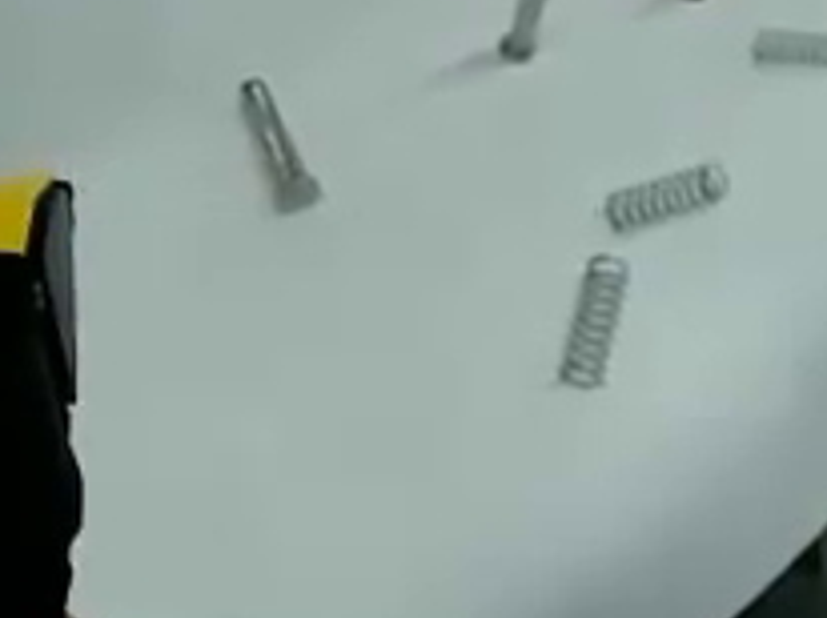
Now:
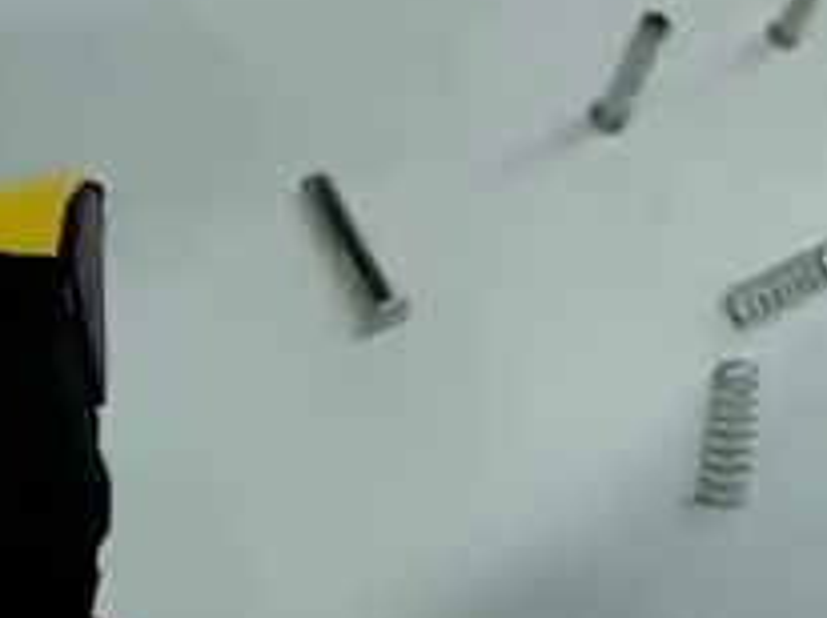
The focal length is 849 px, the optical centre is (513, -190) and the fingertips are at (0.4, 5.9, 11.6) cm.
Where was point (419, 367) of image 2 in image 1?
[329, 245]
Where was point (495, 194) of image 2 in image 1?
[411, 108]
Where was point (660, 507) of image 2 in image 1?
[529, 383]
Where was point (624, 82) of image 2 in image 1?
[525, 15]
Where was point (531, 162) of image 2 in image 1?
[446, 83]
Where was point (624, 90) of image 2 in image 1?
[527, 23]
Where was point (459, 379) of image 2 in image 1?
[363, 260]
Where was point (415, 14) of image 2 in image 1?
out of view
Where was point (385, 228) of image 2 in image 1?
[307, 127]
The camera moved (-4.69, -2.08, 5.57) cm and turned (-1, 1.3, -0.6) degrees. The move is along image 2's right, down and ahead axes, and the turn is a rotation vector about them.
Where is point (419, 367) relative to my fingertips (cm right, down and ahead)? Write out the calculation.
In image 1: (329, 245)
Lens distortion: too large to triangulate
Estimated depth ≈ 22.0 cm
Right of the camera ≈ -2.9 cm
Down from the camera ≈ 17.1 cm
From the fingertips = (right, down, depth) - fingertips = (-2.9, 17.1, 22.0) - (0.4, 5.9, 11.6) = (-3.3, 11.2, 10.4) cm
Between the fingers? no
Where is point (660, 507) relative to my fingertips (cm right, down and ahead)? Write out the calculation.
In image 1: (529, 383)
Lens distortion: too large to triangulate
Estimated depth ≈ 18.8 cm
Right of the camera ≈ 4.4 cm
Down from the camera ≈ 20.9 cm
From the fingertips = (right, down, depth) - fingertips = (4.4, 20.9, 18.8) - (0.4, 5.9, 11.6) = (4.0, 15.0, 7.2) cm
Between the fingers? no
